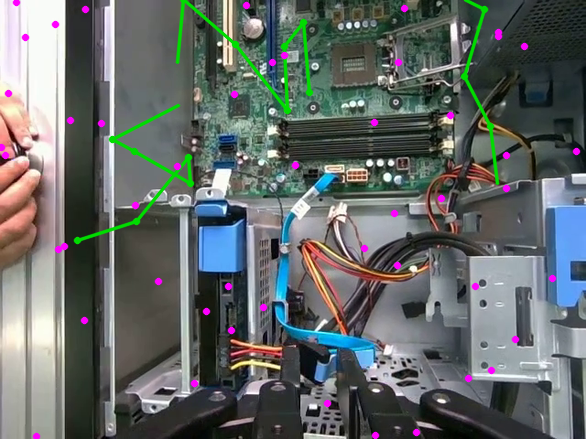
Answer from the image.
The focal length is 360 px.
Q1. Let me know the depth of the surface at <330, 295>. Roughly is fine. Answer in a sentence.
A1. It's roughly 0.28 metres from the lens.

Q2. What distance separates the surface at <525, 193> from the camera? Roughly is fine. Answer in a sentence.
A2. I'd say 0.19 metres.

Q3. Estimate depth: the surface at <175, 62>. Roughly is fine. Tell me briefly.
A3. Roughly 0.34 metres from the viewpoint.

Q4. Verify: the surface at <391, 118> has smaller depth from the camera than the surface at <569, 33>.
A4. No

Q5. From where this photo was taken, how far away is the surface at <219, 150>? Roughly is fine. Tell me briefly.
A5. About 0.35 metres from the camera.

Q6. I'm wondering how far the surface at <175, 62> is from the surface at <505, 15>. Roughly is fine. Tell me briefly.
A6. Close to 0.27 metres.

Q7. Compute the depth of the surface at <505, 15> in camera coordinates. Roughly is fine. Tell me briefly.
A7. 0.23 metres, roughly.

